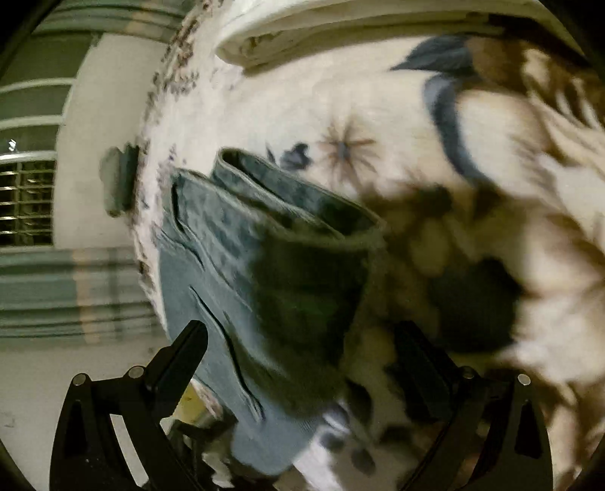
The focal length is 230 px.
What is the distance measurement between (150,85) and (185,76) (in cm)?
115.7

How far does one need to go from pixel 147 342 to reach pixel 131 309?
0.25m

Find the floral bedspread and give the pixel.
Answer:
(378, 113)

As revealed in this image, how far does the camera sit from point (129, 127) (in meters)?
0.91

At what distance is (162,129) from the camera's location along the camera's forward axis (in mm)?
382

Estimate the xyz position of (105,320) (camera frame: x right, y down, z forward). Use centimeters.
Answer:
(-113.1, 37.6, 95.6)

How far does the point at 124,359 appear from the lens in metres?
1.02

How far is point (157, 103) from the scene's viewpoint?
54.2 cm

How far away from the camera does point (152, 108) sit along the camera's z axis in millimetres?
605

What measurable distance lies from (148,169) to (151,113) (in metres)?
0.35

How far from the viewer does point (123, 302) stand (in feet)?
3.40

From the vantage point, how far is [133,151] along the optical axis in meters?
0.70

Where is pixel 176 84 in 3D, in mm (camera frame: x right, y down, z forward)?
(-271, -375, 352)

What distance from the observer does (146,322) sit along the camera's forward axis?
3.745 ft
